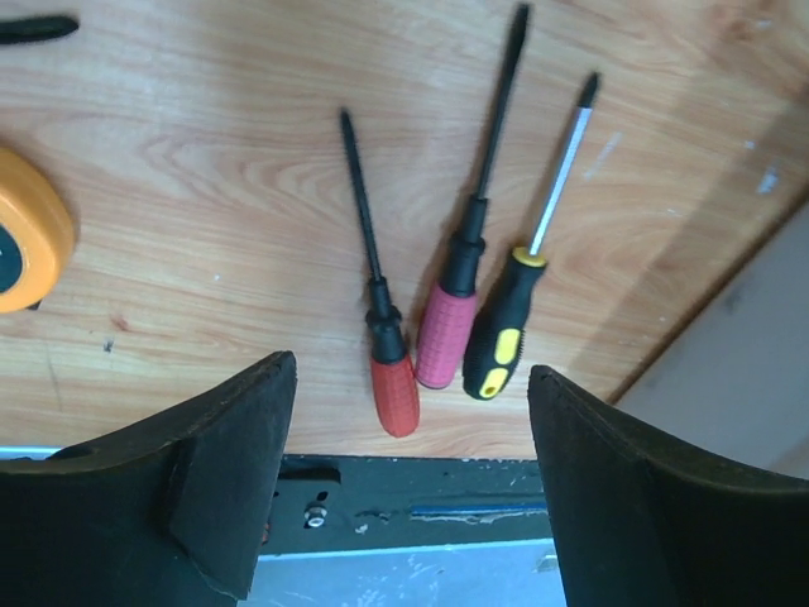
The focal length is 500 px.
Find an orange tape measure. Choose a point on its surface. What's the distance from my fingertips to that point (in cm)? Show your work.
Where the fingertips would meet: pixel (409, 369), depth ≈ 14.9 cm
Orange tape measure: pixel (25, 228), depth ≈ 14.9 cm
Ahead = object depth - fingertip depth = 14.9 - 14.9 = 0.0 cm
Right of the fingertips ≈ -11.7 cm
Down from the fingertips ≈ -4.3 cm
Total distance = √(ahead² + right² + down²) = √(0.0² + (-11.7)² + (-4.3)²) = 12.5 cm
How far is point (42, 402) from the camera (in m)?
0.222
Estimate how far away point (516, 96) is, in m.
0.176
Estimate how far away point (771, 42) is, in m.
0.183
